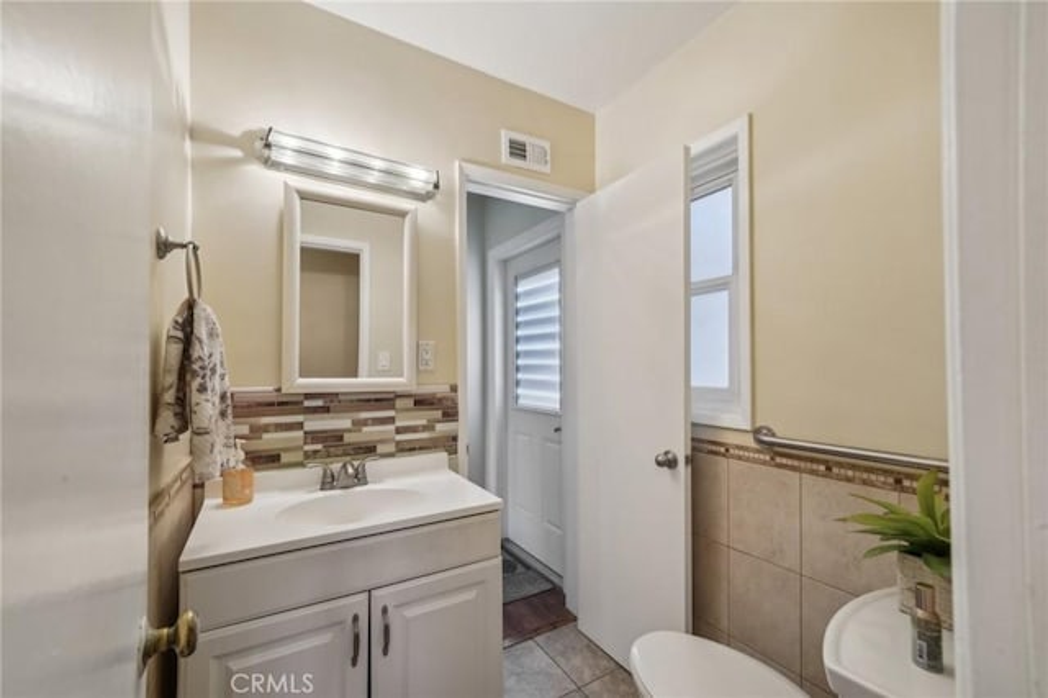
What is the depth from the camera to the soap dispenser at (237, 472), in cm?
131.0
